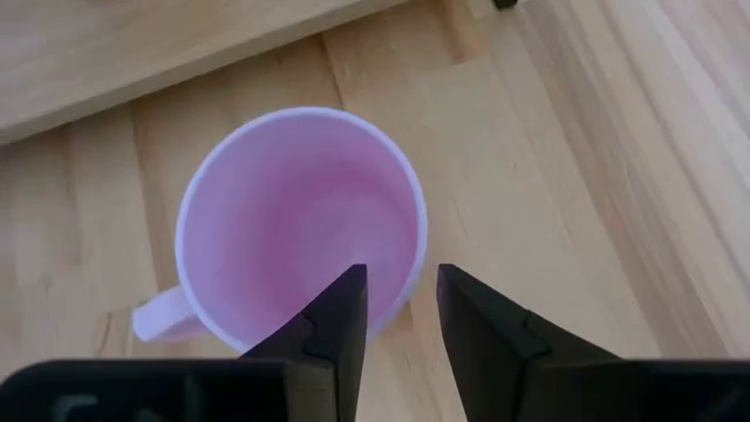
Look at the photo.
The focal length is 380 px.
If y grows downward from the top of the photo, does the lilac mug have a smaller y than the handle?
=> Yes.
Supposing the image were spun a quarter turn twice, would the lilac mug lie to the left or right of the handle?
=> Left.
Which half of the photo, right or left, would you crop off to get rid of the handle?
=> Left.
